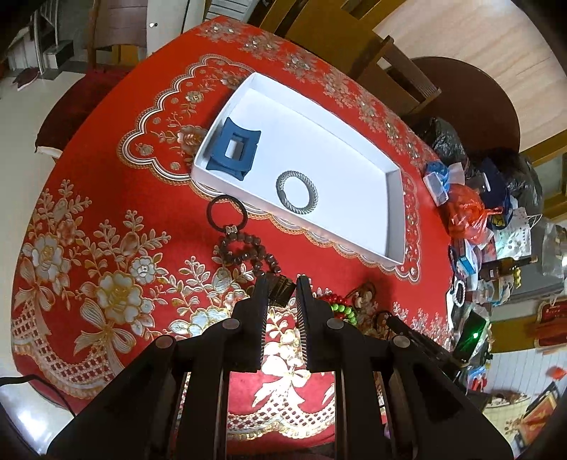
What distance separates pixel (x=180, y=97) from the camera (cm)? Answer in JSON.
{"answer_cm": 24.3}
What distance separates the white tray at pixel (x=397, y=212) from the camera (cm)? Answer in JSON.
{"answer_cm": 36.7}
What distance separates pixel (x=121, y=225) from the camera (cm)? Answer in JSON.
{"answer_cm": 18.0}
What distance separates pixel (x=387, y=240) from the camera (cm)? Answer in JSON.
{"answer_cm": 36.1}
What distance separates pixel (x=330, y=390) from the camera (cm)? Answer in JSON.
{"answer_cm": 23.9}
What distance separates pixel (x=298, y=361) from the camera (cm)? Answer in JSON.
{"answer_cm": 23.1}
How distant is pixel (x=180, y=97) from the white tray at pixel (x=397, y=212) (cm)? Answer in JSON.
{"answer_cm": 41.1}
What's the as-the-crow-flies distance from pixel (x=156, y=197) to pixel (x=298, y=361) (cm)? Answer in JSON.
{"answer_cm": 24.9}
